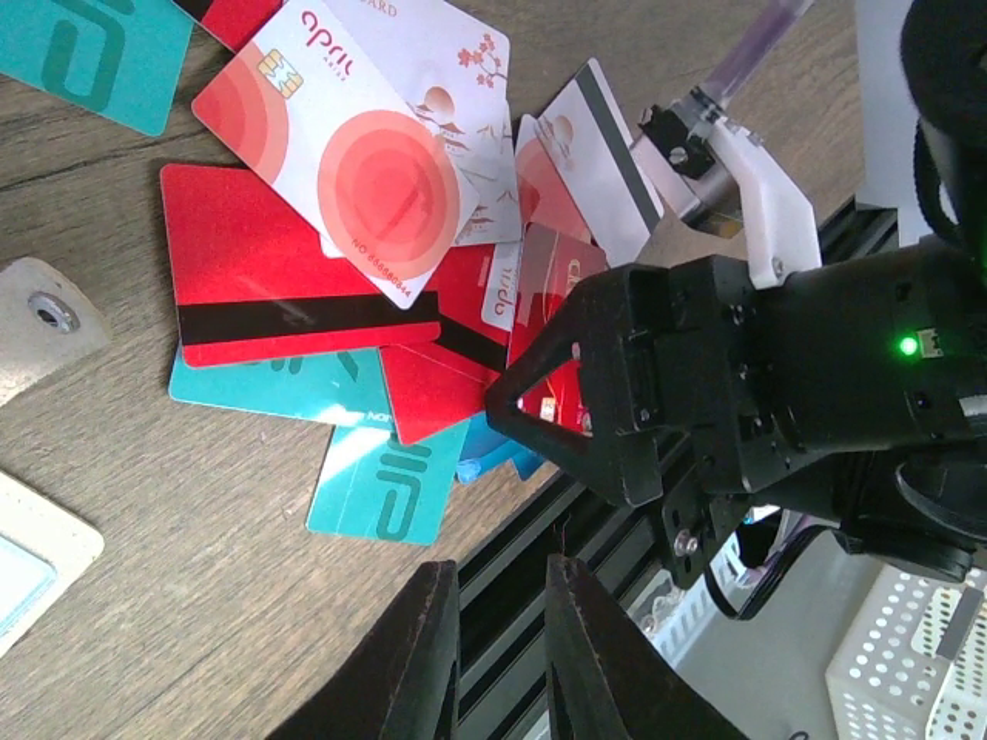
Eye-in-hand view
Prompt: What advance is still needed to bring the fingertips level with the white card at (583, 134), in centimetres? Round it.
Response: approximately 21 centimetres

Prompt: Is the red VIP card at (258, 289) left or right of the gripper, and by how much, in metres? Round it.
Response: left: 0.07 metres

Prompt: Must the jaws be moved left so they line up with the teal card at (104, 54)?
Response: yep

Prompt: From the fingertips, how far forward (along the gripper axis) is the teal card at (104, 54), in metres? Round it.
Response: approximately 0.10 metres

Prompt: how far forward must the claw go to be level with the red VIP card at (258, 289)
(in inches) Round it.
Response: approximately 4 inches

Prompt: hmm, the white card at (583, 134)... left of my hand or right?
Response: right

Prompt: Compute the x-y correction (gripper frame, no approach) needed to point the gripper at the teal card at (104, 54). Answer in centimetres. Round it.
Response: left: 10 centimetres / up: 8 centimetres

